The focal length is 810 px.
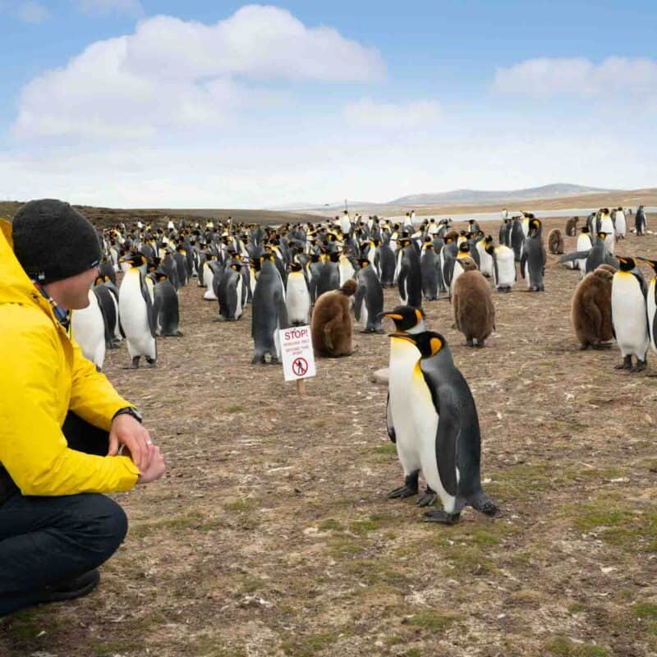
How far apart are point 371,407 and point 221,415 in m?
1.37

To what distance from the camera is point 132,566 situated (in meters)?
3.86

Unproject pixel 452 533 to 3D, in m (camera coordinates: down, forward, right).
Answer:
(1.05, 4.14, 0.64)

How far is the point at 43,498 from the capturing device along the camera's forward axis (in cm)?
270

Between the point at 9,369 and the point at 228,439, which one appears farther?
the point at 228,439

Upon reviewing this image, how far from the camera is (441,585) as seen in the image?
3543mm

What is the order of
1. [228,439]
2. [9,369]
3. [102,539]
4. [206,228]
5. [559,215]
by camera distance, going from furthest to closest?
1. [559,215]
2. [206,228]
3. [228,439]
4. [102,539]
5. [9,369]

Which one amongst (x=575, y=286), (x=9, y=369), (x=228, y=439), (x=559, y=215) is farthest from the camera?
(x=559, y=215)

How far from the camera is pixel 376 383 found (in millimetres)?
8484

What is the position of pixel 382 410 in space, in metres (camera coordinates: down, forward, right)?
(0.74, 7.28, 0.48)

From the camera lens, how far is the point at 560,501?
4602 mm

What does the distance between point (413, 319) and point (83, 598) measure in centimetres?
254

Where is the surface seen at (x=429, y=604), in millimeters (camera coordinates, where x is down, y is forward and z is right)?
(1146, 3363, 419)

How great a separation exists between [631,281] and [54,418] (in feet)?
23.8

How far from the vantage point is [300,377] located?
7680 mm

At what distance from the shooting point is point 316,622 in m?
3.24

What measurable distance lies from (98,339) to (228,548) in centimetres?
599

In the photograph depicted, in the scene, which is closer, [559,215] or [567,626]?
[567,626]

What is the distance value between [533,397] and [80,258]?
5431 millimetres

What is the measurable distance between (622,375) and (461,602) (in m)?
5.41

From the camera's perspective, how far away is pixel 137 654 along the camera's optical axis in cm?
300

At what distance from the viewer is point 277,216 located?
78.2 metres

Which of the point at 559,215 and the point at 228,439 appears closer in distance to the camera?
the point at 228,439
